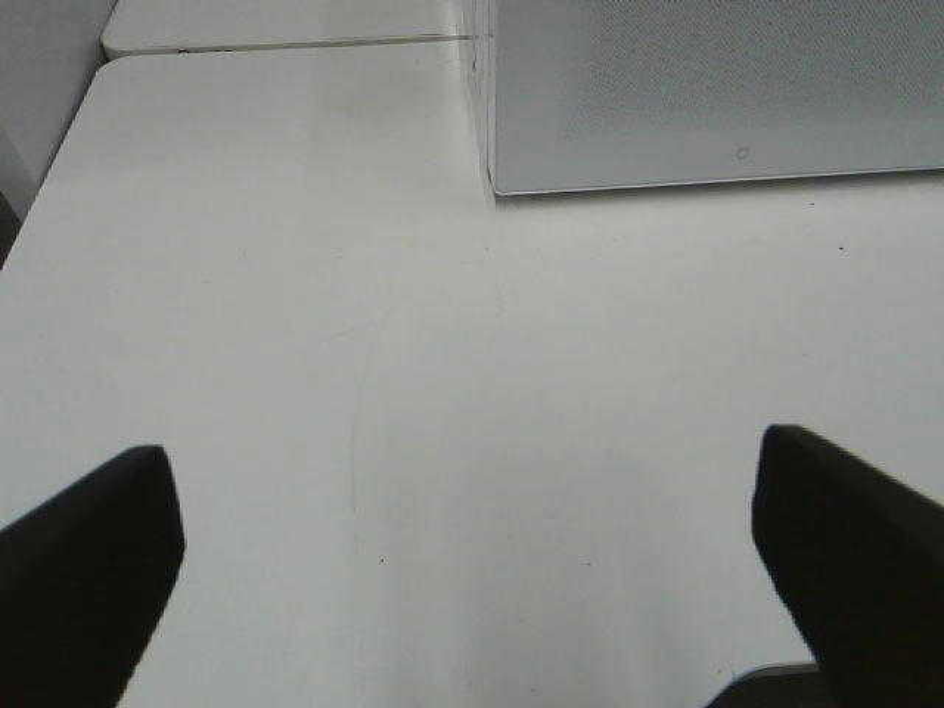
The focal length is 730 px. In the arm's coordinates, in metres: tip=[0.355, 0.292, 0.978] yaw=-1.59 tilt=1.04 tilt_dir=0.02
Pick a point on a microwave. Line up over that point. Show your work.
Microwave: at (710, 87)
Spot straight below the gripper: below the picture
Error right in the picture ≈ 0.153 m
Error up in the picture ≈ 0.371 m
Picture right, in the arm's axes = (cos(yaw), sin(yaw)) = (cos(-1.59), sin(-1.59)) = (-0.019, -1.000)
Picture up, in the arm's axes = (-sin(yaw), cos(yaw)) = (1.000, -0.019)
Move = error right × picture right + error up × picture up = 0.153 × (-0.019, -1.000) + 0.371 × (1.000, -0.019) = (0.368, -0.160) m
Target = tip + move = (0.355, 0.292) + (0.368, -0.160) = (0.723, 0.132) m
Distance to move = √(0.368² + (-0.160)²) = 0.401 m
Already lined up (within 0.02 m)? 0.401 ≥ 0.02, so no
